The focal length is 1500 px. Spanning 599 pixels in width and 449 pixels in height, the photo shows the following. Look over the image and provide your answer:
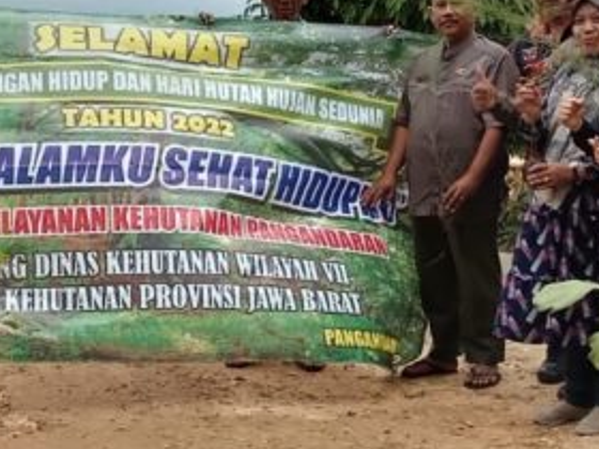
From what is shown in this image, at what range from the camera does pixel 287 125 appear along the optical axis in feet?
21.8

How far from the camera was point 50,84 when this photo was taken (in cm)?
637

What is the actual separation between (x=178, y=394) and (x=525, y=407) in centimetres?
145

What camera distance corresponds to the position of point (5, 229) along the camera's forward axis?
6.20 meters

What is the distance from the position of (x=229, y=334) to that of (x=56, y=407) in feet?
2.64

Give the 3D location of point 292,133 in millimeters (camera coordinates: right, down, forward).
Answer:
(-37, -401, 6649)

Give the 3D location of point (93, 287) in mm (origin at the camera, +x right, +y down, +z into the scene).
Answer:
(-870, 266, 6278)

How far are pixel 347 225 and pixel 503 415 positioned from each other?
1106mm

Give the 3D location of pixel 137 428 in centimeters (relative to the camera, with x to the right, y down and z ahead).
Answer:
(-63, 80, 585)

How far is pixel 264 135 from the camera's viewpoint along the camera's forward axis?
660cm

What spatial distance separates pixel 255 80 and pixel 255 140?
0.28 m

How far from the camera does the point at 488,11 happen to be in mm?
8396

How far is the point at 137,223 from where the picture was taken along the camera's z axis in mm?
6377

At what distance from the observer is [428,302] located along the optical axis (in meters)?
6.77

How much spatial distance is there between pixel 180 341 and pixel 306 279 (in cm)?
63

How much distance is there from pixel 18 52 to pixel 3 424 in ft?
5.30

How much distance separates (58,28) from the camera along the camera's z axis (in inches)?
254

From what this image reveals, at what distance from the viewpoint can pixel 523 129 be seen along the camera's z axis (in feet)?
20.6

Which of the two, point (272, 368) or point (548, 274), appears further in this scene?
point (272, 368)
